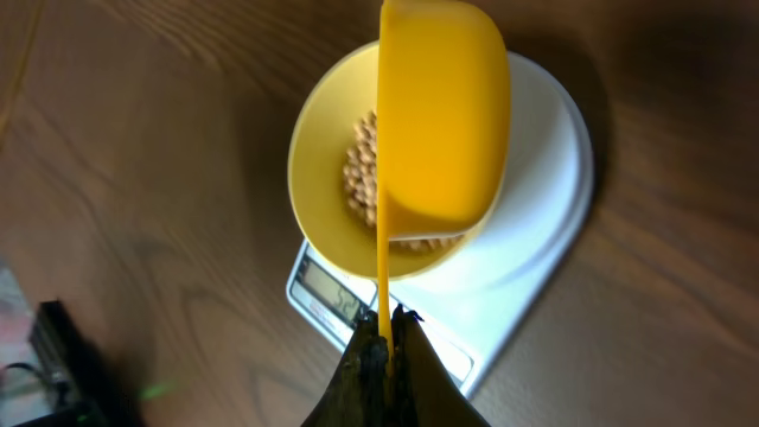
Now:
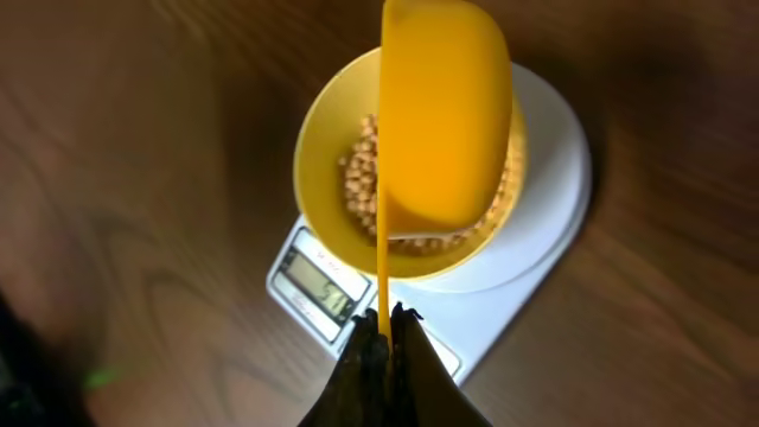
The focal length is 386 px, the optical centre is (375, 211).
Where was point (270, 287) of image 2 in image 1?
[290, 296]
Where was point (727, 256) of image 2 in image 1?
[758, 230]
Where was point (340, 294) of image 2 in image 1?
[353, 300]
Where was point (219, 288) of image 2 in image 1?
[247, 300]
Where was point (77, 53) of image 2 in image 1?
[113, 94]
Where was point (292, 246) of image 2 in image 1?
[305, 255]
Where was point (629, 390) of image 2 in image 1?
[658, 383]
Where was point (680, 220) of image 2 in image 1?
[699, 194]
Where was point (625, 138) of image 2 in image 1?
[630, 112]
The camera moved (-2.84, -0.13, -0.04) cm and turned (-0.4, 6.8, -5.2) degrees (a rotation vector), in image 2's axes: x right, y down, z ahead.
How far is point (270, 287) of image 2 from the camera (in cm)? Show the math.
Match in image 1: (290, 296)
Lens distortion: small
Without the rotation = (290, 296) rotated by (0.4, -6.8, 5.2) degrees = (233, 286)
Parallax in x = 233 − 270 = -37 px
Pixels from centre = 233 − 375 = -142 px
Depth = (focal length × move right − pixels from centre × move ahead) ÷ parallax = (386 × (-2.84) − (-142) × (-0.04)) ÷ (-37) = (-1096.24 − 5.68) ÷ (-37) = -1101.92 ÷ (-37) = 29.8 cm
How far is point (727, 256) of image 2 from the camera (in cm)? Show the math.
Match in image 1: (758, 230)
Lens distortion: small
Without the rotation = (758, 230) rotated by (0.4, -6.8, 5.2) degrees = (673, 255)
Parallax in x = 673 − 727 = -54 px
Pixels from centre = 673 − 375 = 298 px
Depth = (focal length × move right − pixels from centre × move ahead) ÷ parallax = (386 × (-2.84) − 298 × (-0.04)) ÷ (-54) = (-1096.24 − (-11.92)) ÷ (-54) = -1084.32 ÷ (-54) = 20.1 cm
